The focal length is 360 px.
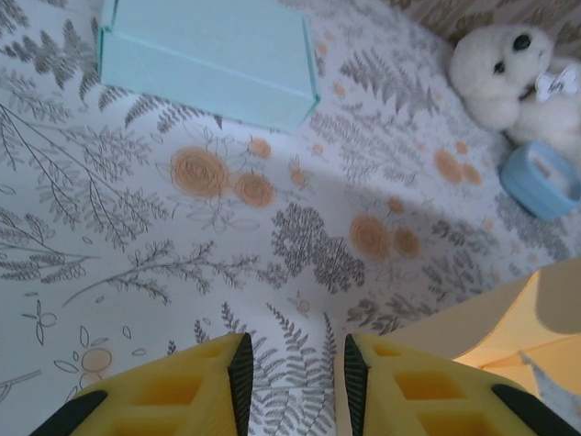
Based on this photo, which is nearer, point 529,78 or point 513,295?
point 513,295

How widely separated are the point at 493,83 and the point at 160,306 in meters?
0.475

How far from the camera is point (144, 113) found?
247 millimetres

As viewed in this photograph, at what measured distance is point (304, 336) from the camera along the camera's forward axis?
0.234 metres

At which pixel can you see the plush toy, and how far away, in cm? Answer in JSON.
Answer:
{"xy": [505, 72], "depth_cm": 44.4}

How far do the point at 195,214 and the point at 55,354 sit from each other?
0.106m

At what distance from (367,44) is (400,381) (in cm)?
45.0

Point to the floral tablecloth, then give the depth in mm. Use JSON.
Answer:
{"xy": [134, 264], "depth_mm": 202}

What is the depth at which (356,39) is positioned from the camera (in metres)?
0.431

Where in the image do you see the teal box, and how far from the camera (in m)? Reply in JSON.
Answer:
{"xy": [207, 53], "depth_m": 0.240}

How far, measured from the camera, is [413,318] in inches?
11.28

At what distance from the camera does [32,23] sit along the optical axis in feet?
0.772

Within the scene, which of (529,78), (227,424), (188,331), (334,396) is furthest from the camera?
(529,78)

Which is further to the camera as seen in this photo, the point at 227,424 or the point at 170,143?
the point at 170,143

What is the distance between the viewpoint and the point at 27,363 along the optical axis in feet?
0.533

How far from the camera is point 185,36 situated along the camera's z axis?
0.779ft

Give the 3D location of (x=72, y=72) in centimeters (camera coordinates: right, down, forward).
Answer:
(-14.3, -9.6, 23.4)

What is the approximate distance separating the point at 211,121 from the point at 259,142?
40 mm

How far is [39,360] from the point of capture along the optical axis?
0.165 m

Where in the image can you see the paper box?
(514,339)

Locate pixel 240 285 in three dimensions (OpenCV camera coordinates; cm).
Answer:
(-3.2, 4.3, 22.8)
